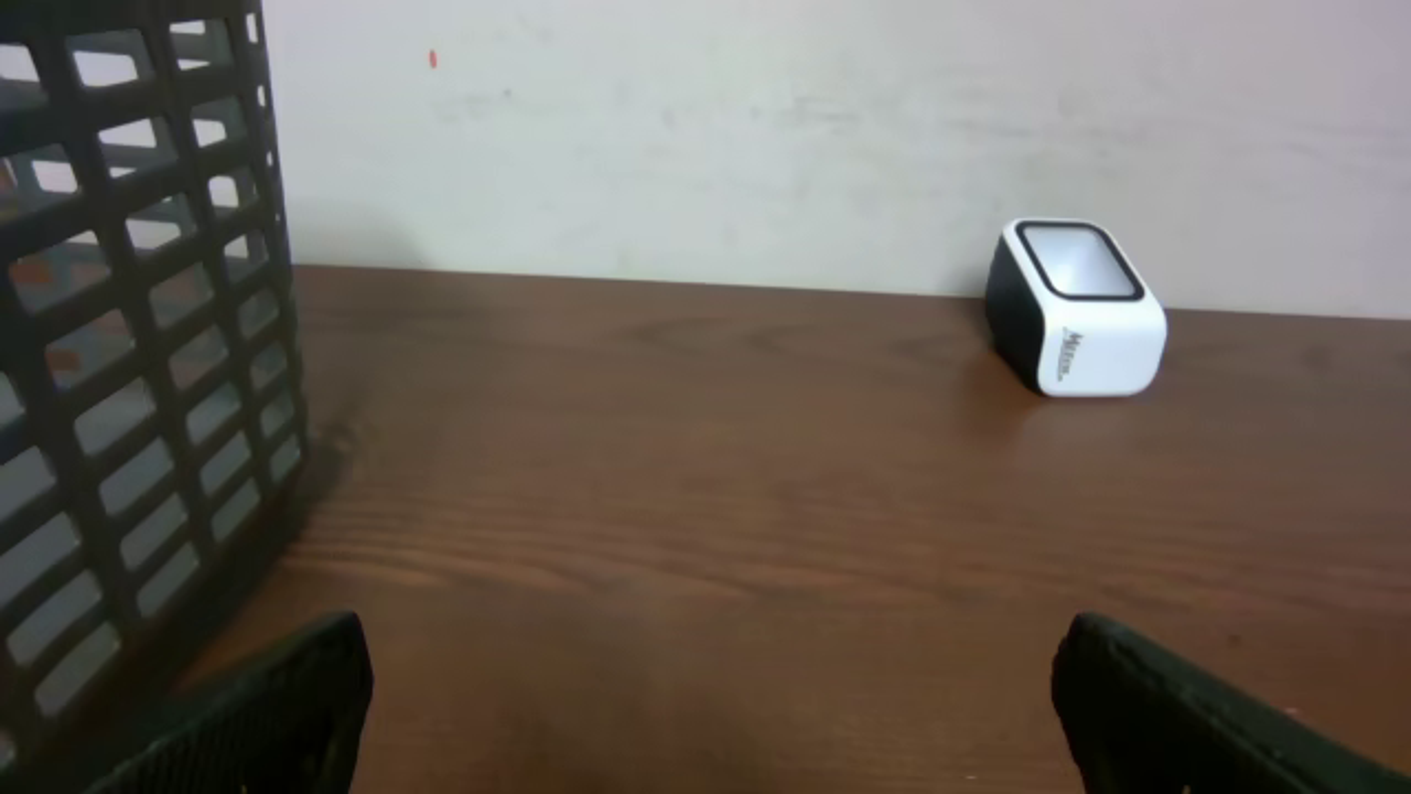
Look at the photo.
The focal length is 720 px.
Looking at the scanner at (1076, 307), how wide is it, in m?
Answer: About 0.116 meters
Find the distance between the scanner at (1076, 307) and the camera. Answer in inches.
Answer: About 18.0 inches
